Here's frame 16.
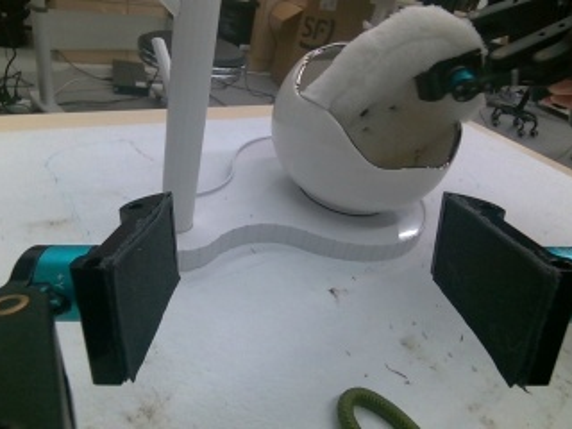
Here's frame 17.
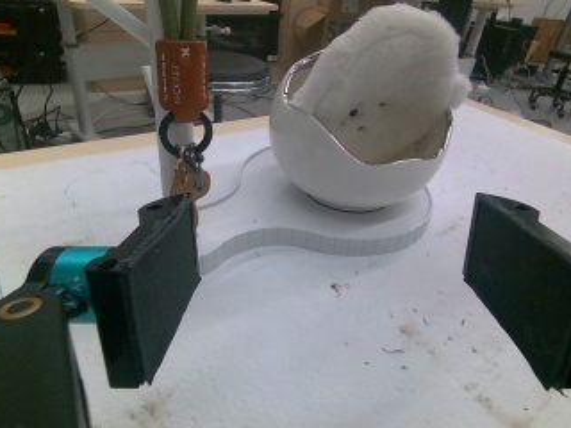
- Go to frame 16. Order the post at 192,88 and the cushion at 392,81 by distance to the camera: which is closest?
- Pretty sure it's the post.
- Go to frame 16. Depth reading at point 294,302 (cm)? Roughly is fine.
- About 23 centimetres from the camera.
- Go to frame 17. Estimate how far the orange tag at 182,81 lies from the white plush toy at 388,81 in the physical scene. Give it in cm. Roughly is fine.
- Estimated: 13 centimetres.
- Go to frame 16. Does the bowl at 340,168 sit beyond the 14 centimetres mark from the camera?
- yes
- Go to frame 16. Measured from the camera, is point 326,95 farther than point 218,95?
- no
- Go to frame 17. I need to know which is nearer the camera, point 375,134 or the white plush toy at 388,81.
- Pretty sure it's the white plush toy at 388,81.
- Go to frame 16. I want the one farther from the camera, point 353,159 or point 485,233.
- point 353,159
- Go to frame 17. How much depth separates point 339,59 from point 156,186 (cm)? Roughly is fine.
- 10 centimetres, approximately.
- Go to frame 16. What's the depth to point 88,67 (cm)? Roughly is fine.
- It's about 226 centimetres away.
